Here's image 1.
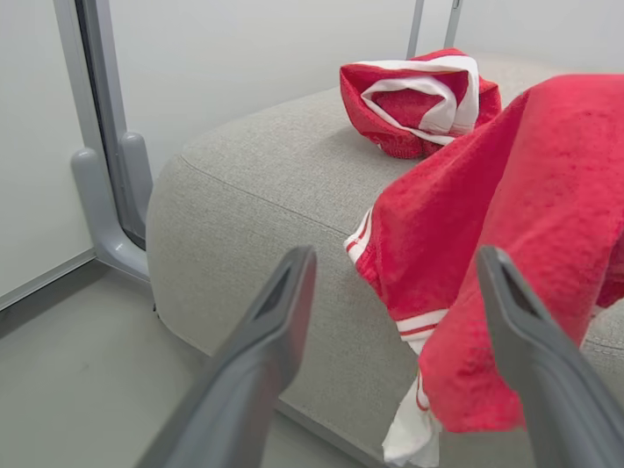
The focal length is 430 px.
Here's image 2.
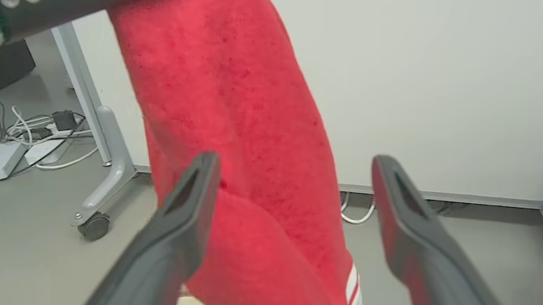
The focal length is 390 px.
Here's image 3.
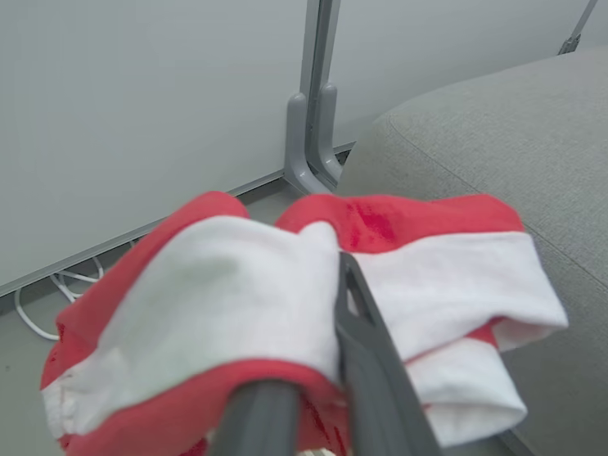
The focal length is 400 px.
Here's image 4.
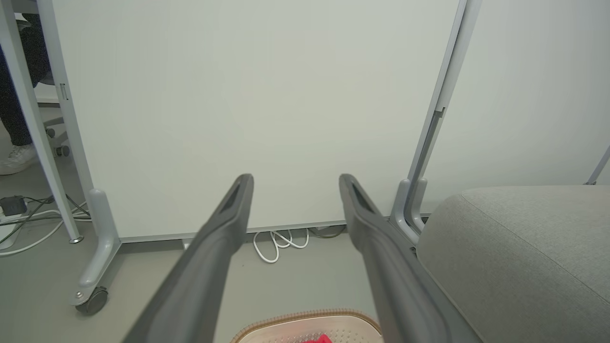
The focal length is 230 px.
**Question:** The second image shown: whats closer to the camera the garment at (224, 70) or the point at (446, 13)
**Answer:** the garment at (224, 70)

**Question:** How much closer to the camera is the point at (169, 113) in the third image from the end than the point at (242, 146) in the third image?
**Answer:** 59.0 cm

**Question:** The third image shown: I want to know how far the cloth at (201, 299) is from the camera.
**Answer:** 8.4 cm

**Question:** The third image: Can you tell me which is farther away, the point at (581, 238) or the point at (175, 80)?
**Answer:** the point at (175, 80)

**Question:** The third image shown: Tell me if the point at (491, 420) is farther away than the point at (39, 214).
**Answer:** nope

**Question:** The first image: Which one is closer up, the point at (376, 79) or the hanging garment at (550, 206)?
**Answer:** the hanging garment at (550, 206)

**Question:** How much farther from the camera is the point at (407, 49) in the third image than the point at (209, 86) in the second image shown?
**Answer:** 69.9 cm

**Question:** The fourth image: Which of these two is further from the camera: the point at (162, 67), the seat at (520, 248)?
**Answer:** the point at (162, 67)

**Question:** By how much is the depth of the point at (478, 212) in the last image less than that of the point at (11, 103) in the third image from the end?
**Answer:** 108.4 cm

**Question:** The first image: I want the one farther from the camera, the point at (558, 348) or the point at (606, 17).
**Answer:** the point at (606, 17)

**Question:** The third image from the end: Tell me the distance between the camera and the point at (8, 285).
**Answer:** 79.7 cm

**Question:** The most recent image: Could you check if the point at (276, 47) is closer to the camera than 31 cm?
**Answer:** nope

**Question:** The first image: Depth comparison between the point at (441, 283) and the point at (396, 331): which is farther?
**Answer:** the point at (396, 331)

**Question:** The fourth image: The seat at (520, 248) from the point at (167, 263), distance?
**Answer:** 86.9 cm

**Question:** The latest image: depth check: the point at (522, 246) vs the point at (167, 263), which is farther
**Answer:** the point at (167, 263)

